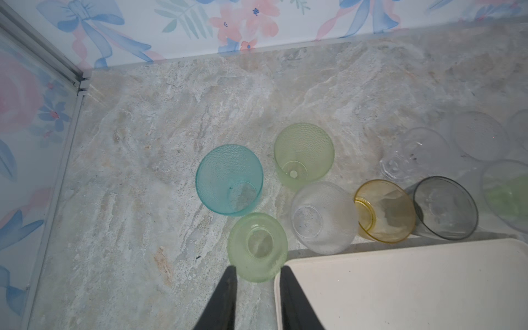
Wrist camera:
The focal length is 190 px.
1. is the back teal tumbler at (230, 174) on the gripper's right side
[A] Yes [B] No
[B]
2. The back teal tumbler at (230, 174) — how far ahead of the fingertips along the approach axis?
[A] 15.9 inches [B] 5.4 inches [C] 9.2 inches [D] 3.1 inches
[B]
